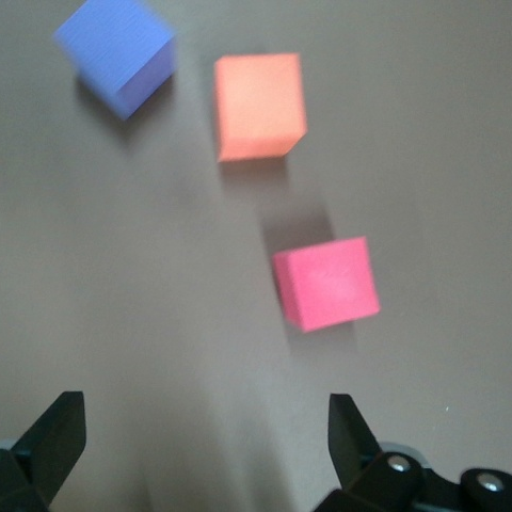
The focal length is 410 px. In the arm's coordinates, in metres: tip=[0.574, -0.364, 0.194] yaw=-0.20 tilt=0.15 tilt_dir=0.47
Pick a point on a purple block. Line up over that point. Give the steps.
Purple block: pixel (118, 45)
Going straight down, the gripper lands at: (194, 333)
Gap right in the picture: about -0.052 m
Gap up in the picture: about 0.219 m
Picture right, in the arm's axes = (cos(yaw), sin(yaw)) = (cos(-0.20), sin(-0.20)) = (0.980, -0.199)
Picture up, in the arm's axes = (-sin(yaw), cos(yaw)) = (0.199, 0.980)
Move = gap right * picture right + gap up * picture up = -0.052 * (0.980, -0.199) + 0.219 * (0.199, 0.980) = (-0.007, 0.225) m
Target = tip + move = (0.574, -0.364) + (-0.007, 0.225) = (0.567, -0.139) m
Length of the move = sqrt((-0.007)^2 + 0.225^2) = 0.225 m
Lined up to begin with (within 0.02 m)? 0.225 >= 0.02, so no
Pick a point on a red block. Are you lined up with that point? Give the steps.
Red block: pixel (325, 280)
Going straight down, the gripper lands at: (194, 333)
Gap right in the picture: about 0.099 m
Gap up in the picture: about 0.048 m
Picture right, in the arm's axes = (cos(yaw), sin(yaw)) = (cos(-0.20), sin(-0.20)) = (0.980, -0.199)
Picture up, in the arm's axes = (-sin(yaw), cos(yaw)) = (0.199, 0.980)
Move = gap right * picture right + gap up * picture up = 0.099 * (0.980, -0.199) + 0.048 * (0.199, 0.980) = (0.107, 0.027) m
Target = tip + move = (0.574, -0.364) + (0.107, 0.027) = (0.681, -0.337) m
Length of the move = sqrt(0.107^2 + 0.027^2) = 0.110 m
Lined up (within 0.02 m)? 0.110 >= 0.02, so no
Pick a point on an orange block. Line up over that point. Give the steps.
Orange block: pixel (258, 88)
Going straight down, the gripper lands at: (194, 333)
Gap right in the picture: about 0.050 m
Gap up in the picture: about 0.191 m
Picture right, in the arm's axes = (cos(yaw), sin(yaw)) = (cos(-0.20), sin(-0.20)) = (0.980, -0.199)
Picture up, in the arm's axes = (-sin(yaw), cos(yaw)) = (0.199, 0.980)
Move = gap right * picture right + gap up * picture up = 0.050 * (0.980, -0.199) + 0.191 * (0.199, 0.980) = (0.087, 0.177) m
Target = tip + move = (0.574, -0.364) + (0.087, 0.177) = (0.661, -0.187) m
Length of the move = sqrt(0.087^2 + 0.177^2) = 0.197 m
Lined up to begin with (within 0.02 m)? 0.197 >= 0.02, so no
